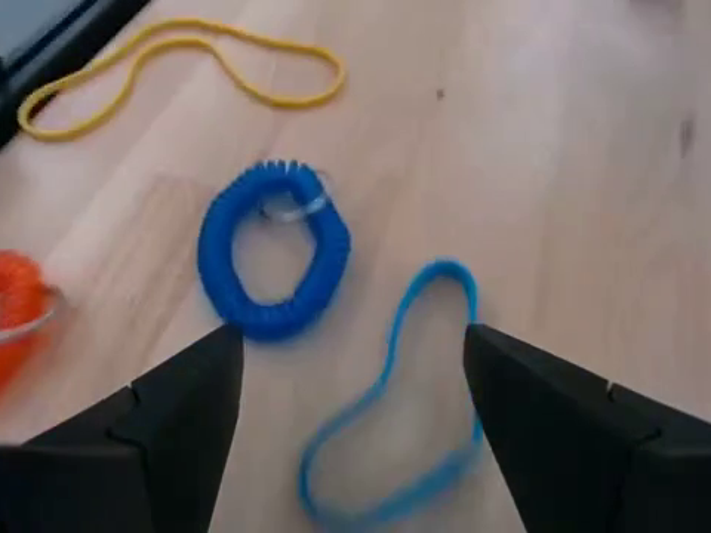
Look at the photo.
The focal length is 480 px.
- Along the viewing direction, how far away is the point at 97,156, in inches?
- 6.4 in, roughly.
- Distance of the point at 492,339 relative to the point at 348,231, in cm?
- Roughly 6.5 cm in a straight line.
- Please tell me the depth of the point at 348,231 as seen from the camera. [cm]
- About 15.1 cm.
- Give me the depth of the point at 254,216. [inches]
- 5.9 in.
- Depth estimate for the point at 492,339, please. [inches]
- I'd estimate 3.9 in.
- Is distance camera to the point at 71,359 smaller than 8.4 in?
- Yes.
